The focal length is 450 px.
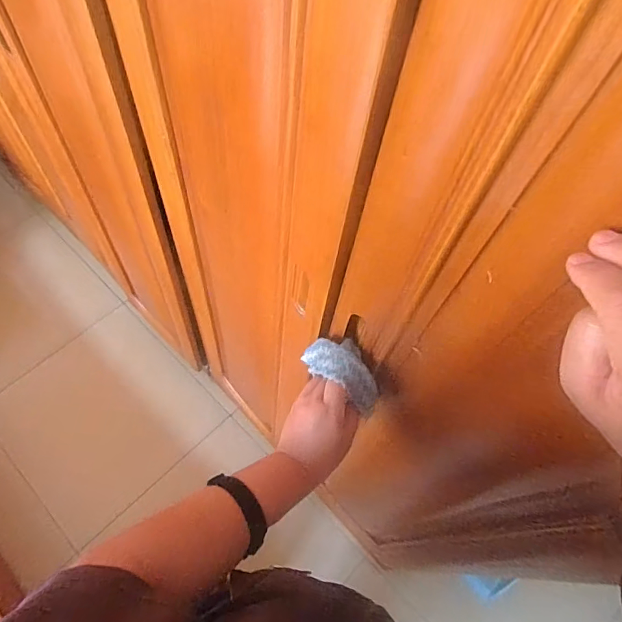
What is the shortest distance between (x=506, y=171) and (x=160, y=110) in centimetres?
48.1

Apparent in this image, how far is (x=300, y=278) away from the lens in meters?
0.545

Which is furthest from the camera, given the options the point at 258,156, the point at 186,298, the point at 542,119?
the point at 186,298

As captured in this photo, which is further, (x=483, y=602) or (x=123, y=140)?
(x=483, y=602)

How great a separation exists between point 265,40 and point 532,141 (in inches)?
8.85

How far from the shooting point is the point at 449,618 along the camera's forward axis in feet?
4.734

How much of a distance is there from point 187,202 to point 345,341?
14.81 inches

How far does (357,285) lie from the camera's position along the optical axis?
18.82 inches

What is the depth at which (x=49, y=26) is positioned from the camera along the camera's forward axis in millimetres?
644

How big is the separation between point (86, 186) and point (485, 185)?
107.2 cm

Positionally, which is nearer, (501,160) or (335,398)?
(501,160)

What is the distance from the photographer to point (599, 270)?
0.744ft

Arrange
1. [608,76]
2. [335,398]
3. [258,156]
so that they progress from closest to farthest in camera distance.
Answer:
[608,76] → [258,156] → [335,398]

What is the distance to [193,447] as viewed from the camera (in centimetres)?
162.6

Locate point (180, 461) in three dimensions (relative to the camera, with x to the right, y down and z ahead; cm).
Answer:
(-48.5, 55.9, 160.2)

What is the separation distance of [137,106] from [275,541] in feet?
4.662

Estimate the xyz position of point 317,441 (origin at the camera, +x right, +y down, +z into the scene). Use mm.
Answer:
(6, 146, 495)

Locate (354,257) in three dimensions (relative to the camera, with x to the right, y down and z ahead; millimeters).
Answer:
(41, -51, 445)

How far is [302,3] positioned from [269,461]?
403 mm

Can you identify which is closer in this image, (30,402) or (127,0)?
(127,0)

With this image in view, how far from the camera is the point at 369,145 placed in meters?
0.334

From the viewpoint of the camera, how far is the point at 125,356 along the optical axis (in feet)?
5.582

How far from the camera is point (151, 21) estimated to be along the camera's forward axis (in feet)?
1.604
